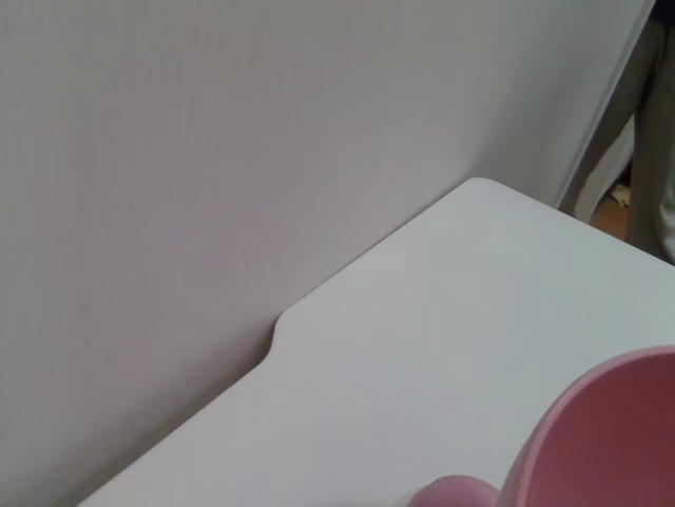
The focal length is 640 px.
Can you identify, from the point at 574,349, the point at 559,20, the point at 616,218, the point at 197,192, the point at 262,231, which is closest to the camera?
the point at 197,192

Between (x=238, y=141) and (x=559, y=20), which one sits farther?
(x=559, y=20)

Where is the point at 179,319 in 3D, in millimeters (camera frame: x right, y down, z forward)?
(-94, 40, 403)

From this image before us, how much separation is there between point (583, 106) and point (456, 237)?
1.937 feet

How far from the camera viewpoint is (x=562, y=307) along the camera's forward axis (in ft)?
1.94

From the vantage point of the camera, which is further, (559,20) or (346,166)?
(559,20)

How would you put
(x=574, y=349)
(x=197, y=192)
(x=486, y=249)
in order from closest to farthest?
(x=197, y=192), (x=574, y=349), (x=486, y=249)

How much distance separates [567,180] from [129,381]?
3.708 ft

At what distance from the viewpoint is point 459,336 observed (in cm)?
53.4

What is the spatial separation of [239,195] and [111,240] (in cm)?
9.4

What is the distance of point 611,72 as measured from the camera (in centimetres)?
115.2

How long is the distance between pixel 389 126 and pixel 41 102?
0.32 m

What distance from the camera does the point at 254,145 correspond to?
1.238ft

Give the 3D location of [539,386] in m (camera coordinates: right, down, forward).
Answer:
(0.162, 0.101, 0.503)

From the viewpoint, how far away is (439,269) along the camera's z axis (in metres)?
0.60

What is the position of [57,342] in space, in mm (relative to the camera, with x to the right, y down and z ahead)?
(-136, 43, 322)

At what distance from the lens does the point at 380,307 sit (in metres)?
0.55

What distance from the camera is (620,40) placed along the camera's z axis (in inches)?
43.06

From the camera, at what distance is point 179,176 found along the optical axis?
336 mm

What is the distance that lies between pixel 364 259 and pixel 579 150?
0.84 metres

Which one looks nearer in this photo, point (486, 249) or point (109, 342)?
point (109, 342)

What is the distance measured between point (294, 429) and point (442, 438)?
4.04 inches

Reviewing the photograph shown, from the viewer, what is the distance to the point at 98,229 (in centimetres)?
30.7
